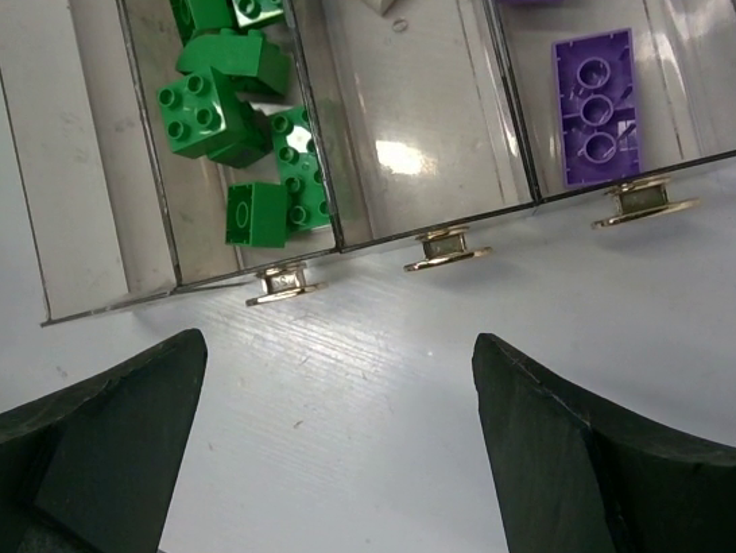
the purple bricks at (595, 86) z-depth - 8.9 in
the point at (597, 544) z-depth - 2.8 in
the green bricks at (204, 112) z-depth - 9.5 in
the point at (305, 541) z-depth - 11.7 in
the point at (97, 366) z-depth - 12.9 in
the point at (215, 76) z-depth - 9.5 in
